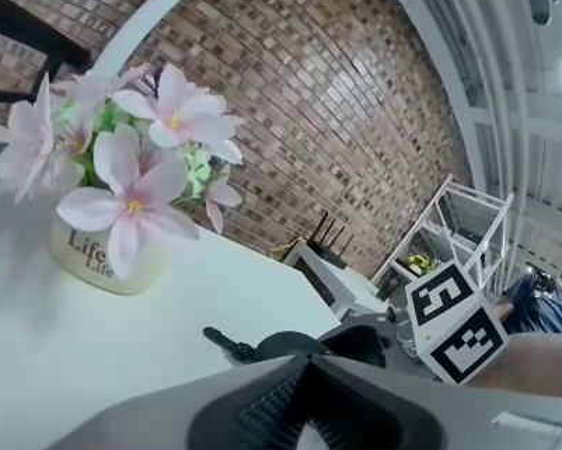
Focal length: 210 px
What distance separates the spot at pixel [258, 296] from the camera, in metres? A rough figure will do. 0.3 metres
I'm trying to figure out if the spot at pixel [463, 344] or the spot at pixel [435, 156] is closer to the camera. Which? the spot at pixel [463, 344]
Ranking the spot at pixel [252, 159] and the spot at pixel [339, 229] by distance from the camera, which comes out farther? the spot at pixel [339, 229]
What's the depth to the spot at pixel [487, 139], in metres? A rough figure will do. 1.7 metres
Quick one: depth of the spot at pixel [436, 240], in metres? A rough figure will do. 1.6 metres
